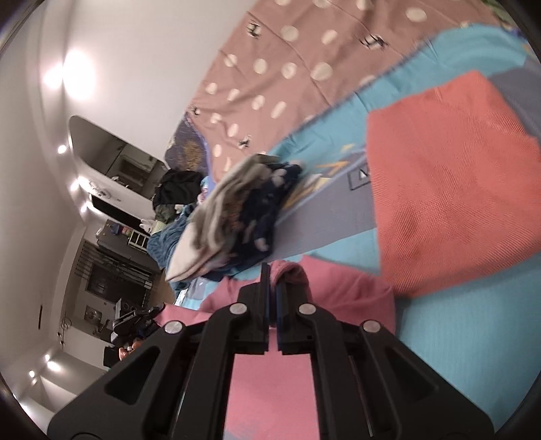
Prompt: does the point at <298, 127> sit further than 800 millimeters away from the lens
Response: No

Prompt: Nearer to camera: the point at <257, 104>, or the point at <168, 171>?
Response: The point at <257, 104>

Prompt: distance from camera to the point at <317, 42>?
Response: Approx. 521 millimeters

